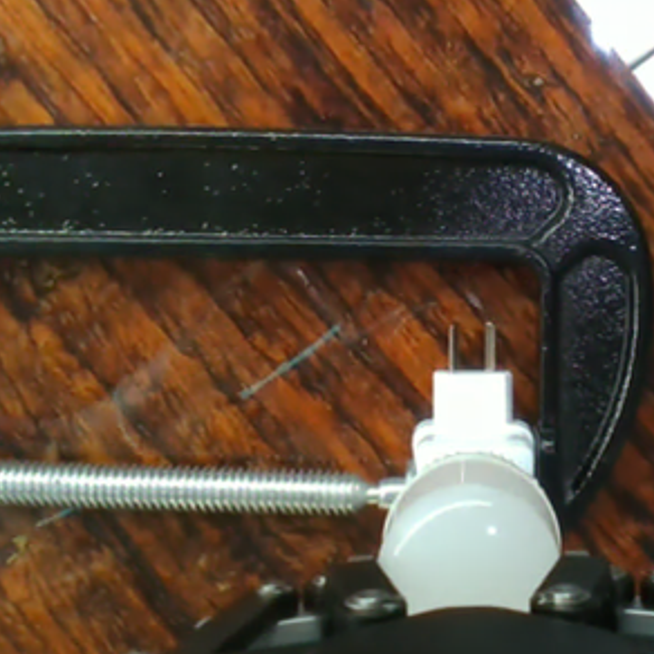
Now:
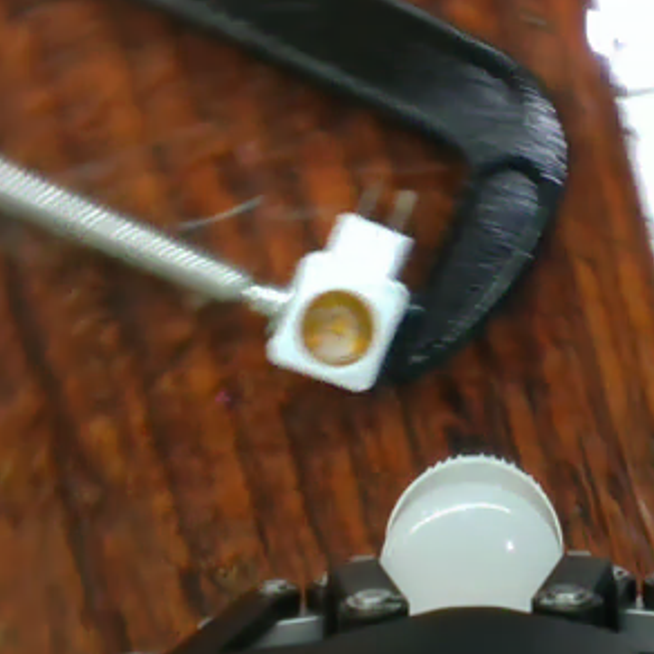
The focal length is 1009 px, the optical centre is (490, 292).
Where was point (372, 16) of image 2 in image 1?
[373, 156]
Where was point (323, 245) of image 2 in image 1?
[430, 414]
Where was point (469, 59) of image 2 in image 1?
[491, 162]
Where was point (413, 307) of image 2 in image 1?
[544, 444]
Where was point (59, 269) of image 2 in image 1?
[180, 540]
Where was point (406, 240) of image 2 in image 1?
[506, 376]
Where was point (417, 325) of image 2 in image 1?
[559, 459]
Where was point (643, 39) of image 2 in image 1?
out of view
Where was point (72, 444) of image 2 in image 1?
out of view
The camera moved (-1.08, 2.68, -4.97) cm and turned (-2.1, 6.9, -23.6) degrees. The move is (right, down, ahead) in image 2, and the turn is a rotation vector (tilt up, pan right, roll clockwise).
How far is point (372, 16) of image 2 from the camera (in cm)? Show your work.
Match in image 1: (373, 156)
Lens distortion: small
With the camera's turn undone = (373, 156) rotated by (2.1, -6.9, 23.6) degrees = (324, 55)
Parallax in x = 324 - 372 = -48 px
Pixels from centre = 324 - 490 = -166 px
Depth = (focal length * move right - pixels from centre * move ahead) / parallax = (1009 * (-1.08) - (-166) * (-4.97)) / (-48) = (-1089.72 - 825.02) / (-48) = -1914.74 / (-48) = 39.9 cm
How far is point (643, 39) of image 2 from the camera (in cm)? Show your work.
Match in image 1: out of view, so can't triangulate
Estimated depth: about 42.1 cm
